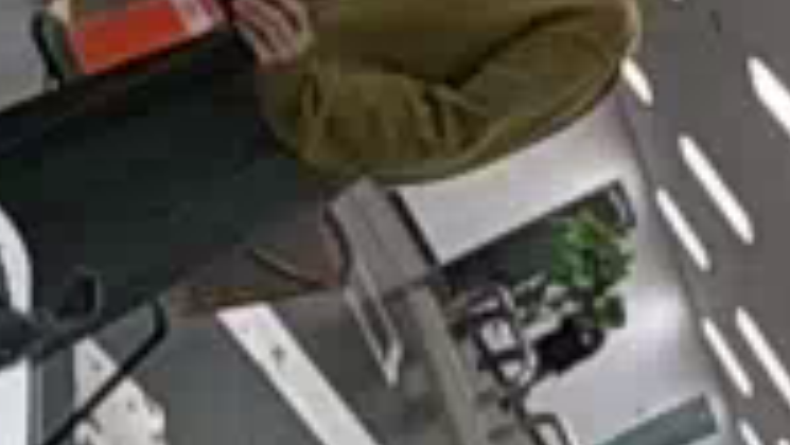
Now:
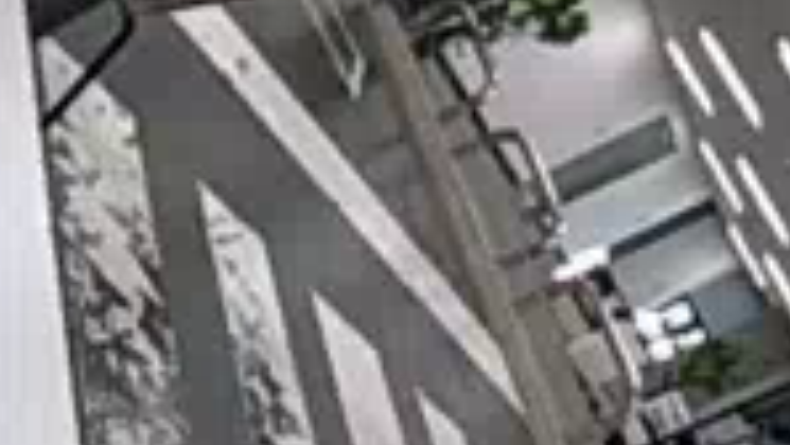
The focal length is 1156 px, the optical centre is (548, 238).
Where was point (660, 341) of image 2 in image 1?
out of view
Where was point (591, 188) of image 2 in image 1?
out of view
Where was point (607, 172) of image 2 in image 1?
out of view
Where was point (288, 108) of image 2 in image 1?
[323, 397]
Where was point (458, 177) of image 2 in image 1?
out of view
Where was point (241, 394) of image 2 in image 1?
out of view
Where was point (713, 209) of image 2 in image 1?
out of view
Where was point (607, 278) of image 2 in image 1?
out of view
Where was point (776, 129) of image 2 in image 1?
out of view
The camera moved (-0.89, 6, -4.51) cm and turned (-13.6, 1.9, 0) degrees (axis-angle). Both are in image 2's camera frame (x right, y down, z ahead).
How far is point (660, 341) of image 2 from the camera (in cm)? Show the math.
Match in image 1: out of view, so can't triangulate
Depth by eye ≈ 799.6 cm
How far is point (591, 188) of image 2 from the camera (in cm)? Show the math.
Match in image 1: out of view, so can't triangulate
Depth by eye ≈ 789.1 cm
